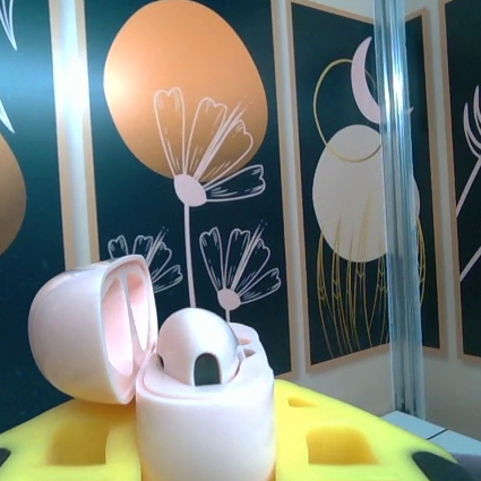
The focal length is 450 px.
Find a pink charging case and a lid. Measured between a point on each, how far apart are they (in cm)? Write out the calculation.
Pink charging case: at (205, 427), depth ≈ 5.7 cm
Lid: at (87, 325), depth ≈ 6.7 cm
Difference across the image ≈ 2.1 cm
Depth difference = 6.7 − 5.7 = 1.0 cm
Total distance = √(difference across the image² + depth difference²) = √(2.1² + 1.0²) = 2.3 cm
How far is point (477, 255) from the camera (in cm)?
75.0
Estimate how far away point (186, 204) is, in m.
0.63
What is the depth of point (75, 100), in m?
0.55
